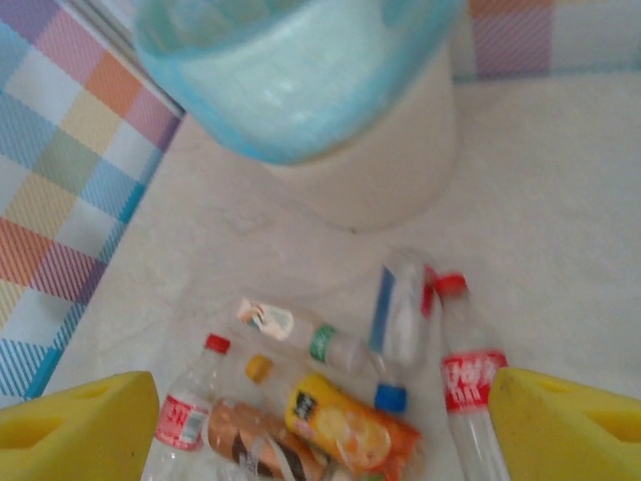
In this wrist photo, which way must the red-label cola bottle near x=473, y=360 be shifted sideways to sit at the horizontal centre? -> left
What horizontal direction, left or right, takes the white label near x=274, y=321 to the red-label cola bottle near x=473, y=360 in this picture? -> right
For a robot that picked up the white label, which way would it carry it to reach the orange juice bottle near x=373, y=443, left or right in the frame? -> right
Compared with 8 cm, is the white label narrower? -> Yes.
For reaching the red-label cola bottle near x=473, y=360, does the orange juice bottle near x=373, y=443 go up or down in the picture? -> up
Ignoring left and right, is the orange juice bottle near x=373, y=443 up or down from the white label in the picture? -> down
